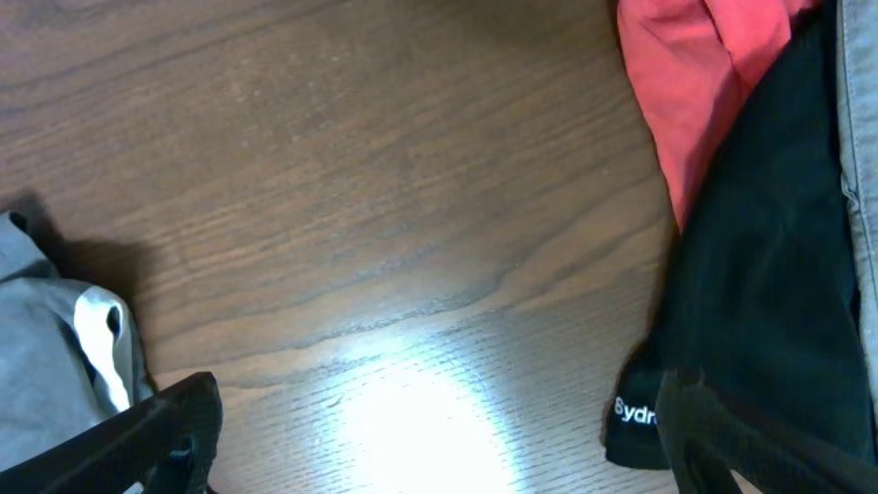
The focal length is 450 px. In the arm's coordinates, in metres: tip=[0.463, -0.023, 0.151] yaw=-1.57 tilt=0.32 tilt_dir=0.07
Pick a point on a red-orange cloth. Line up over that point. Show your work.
Red-orange cloth: pixel (703, 45)
Where the gripper would land: (443, 277)
Gap right in the image: about 0.133 m
Gap up in the image: about 0.123 m
Image right, in the arm's axes = (cos(yaw), sin(yaw)) = (cos(-1.57), sin(-1.57)) = (0.001, -1.000)
Image up, in the arm's axes = (-sin(yaw), cos(yaw)) = (1.000, 0.001)
Move = gap right * image right + gap up * image up = 0.133 * (0.001, -1.000) + 0.123 * (1.000, 0.001) = (0.123, -0.133) m
New position = tip + move = (0.463, -0.023) + (0.123, -0.133) = (0.586, -0.156) m
Length of the move = sqrt(0.123^2 + (-0.133)^2) = 0.181 m
Lined up before the move (within 0.02 m)? 0.181 >= 0.02, so no
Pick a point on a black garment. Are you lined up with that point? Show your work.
Black garment: pixel (755, 330)
Where the gripper would land: (443, 277)
Gap right in the image: about 0.170 m
Gap up in the image: about -0.026 m
Image right, in the arm's axes = (cos(yaw), sin(yaw)) = (cos(-1.57), sin(-1.57)) = (0.001, -1.000)
Image up, in the arm's axes = (-sin(yaw), cos(yaw)) = (1.000, 0.001)
Move = gap right * image right + gap up * image up = 0.170 * (0.001, -1.000) + (-0.026) * (1.000, 0.001) = (-0.026, -0.170) m
New position = tip + move = (0.463, -0.023) + (-0.026, -0.170) = (0.437, -0.193) m
Length of the move = sqrt((-0.026)^2 + (-0.170)^2) = 0.172 m
Lined up (within 0.02 m)? 0.172 >= 0.02, so no
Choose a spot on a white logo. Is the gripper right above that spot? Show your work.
White logo: pixel (641, 413)
Where the gripper would land: (443, 277)
Gap right in the image: about 0.113 m
Gap up in the image: about -0.078 m
Image right, in the arm's axes = (cos(yaw), sin(yaw)) = (cos(-1.57), sin(-1.57)) = (0.001, -1.000)
Image up, in the arm's axes = (-sin(yaw), cos(yaw)) = (1.000, 0.001)
Move = gap right * image right + gap up * image up = 0.113 * (0.001, -1.000) + (-0.078) * (1.000, 0.001) = (-0.078, -0.113) m
New position = tip + move = (0.463, -0.023) + (-0.078, -0.113) = (0.385, -0.136) m
Length of the move = sqrt((-0.078)^2 + (-0.113)^2) = 0.137 m
Lined up (within 0.02 m)? 0.137 >= 0.02, so no
